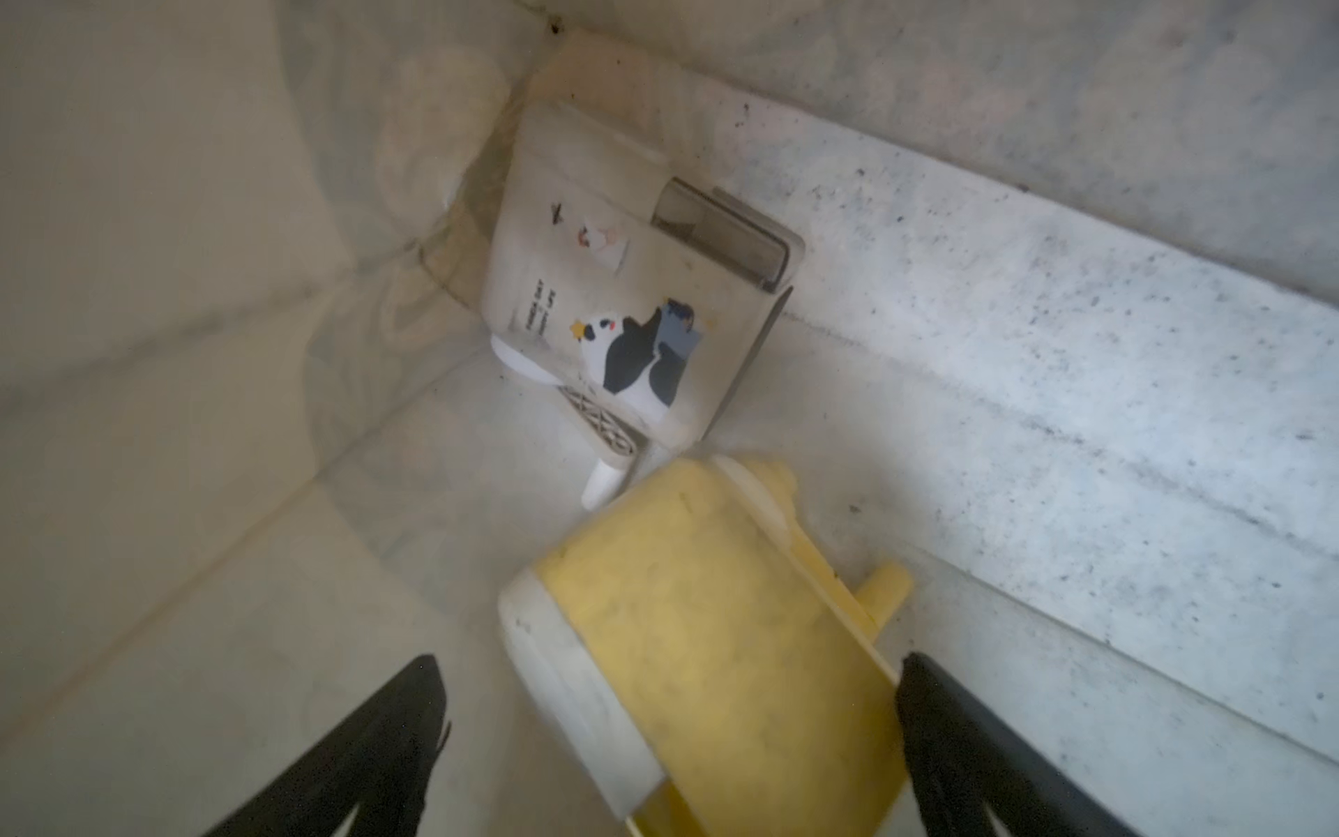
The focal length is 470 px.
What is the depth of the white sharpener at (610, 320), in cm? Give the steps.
True size: about 8.0 cm
Edges: (490, 250), (733, 392)
Apparent size = sqrt((733 - 490)^2 + (392 - 250)^2) = 281 px
Depth = focal length * true size / apparent size = 470 * 8.0 / 281 = 13.4 cm
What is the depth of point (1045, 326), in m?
0.135
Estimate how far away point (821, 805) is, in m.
0.083
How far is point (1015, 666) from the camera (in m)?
0.139
